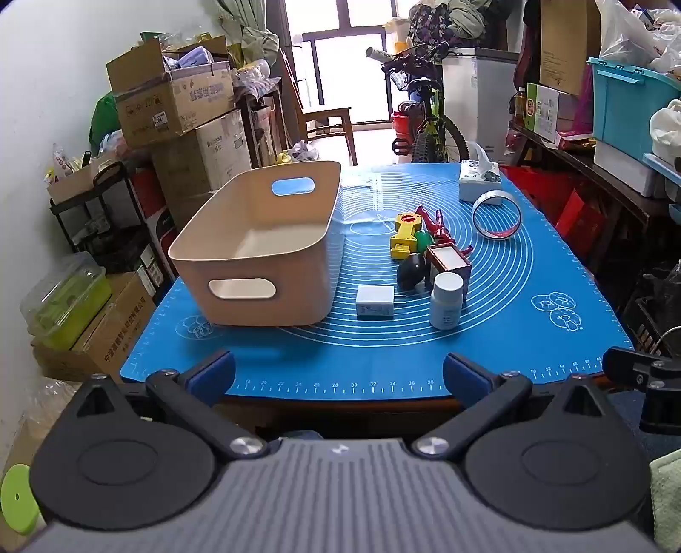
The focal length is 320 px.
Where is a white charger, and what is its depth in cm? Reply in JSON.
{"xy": [375, 301], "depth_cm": 37.5}
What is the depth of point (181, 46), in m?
1.27
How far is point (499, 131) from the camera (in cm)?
140.0
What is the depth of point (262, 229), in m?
0.59
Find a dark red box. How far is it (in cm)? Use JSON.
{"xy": [448, 261], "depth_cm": 36.6}
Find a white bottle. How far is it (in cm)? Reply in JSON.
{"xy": [444, 299], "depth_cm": 32.8}
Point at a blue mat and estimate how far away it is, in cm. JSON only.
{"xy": [488, 340], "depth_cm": 33.1}
